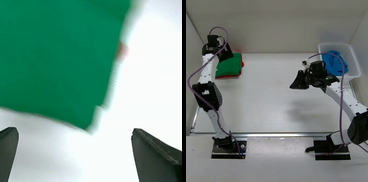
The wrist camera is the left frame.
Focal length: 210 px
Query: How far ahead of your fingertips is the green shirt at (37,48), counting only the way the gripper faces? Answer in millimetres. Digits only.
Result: 176
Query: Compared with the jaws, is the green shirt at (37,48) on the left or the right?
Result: left
